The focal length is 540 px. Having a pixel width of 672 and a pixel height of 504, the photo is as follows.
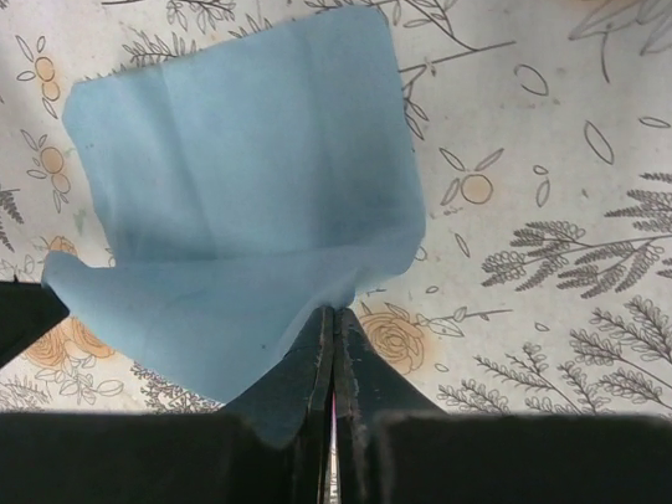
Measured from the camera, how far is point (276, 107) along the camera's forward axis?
6.93 inches

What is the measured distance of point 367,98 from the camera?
0.163m

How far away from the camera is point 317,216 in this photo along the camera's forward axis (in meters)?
0.184

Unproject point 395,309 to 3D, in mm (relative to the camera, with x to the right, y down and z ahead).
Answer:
(21, 20, 187)

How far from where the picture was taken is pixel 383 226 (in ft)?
0.579

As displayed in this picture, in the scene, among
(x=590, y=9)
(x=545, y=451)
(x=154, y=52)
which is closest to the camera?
(x=545, y=451)

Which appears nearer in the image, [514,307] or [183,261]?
[514,307]

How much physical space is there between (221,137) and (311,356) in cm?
10.8

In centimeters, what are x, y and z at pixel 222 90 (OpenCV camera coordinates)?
(-3.8, -5.5, 18.1)

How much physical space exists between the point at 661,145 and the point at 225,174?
0.444ft

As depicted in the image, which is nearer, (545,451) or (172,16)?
(545,451)

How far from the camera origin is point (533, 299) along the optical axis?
16.6cm

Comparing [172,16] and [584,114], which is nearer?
[584,114]

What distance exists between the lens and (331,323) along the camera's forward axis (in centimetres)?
12.9

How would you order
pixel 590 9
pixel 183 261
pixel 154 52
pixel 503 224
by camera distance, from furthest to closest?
pixel 183 261
pixel 154 52
pixel 503 224
pixel 590 9

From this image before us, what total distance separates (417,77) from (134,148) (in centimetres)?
11.2

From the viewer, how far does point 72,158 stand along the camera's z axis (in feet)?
0.717

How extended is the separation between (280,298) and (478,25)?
9.9cm

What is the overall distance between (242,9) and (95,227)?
11.5 centimetres

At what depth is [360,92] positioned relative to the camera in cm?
16.3

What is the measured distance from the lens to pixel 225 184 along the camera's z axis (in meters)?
0.194

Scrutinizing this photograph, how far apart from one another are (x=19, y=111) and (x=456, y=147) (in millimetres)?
179

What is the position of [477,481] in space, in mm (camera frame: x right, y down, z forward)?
(8, 13, 31)
